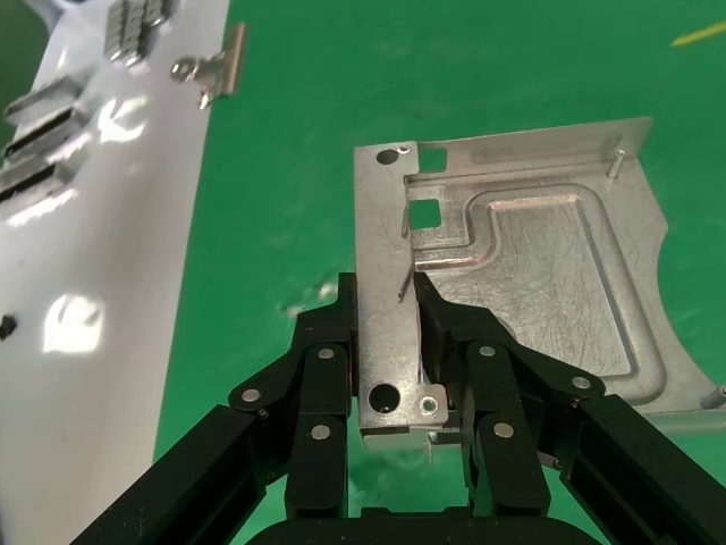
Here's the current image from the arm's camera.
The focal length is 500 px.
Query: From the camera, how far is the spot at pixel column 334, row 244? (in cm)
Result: 30.2 cm
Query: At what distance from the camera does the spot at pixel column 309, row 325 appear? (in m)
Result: 0.136 m
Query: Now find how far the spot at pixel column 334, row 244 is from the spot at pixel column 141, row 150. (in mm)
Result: 364 mm
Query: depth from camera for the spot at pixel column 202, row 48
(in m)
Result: 0.593 m
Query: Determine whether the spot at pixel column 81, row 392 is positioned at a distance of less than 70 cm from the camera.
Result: yes
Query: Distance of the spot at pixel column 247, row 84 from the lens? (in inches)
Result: 15.1 in
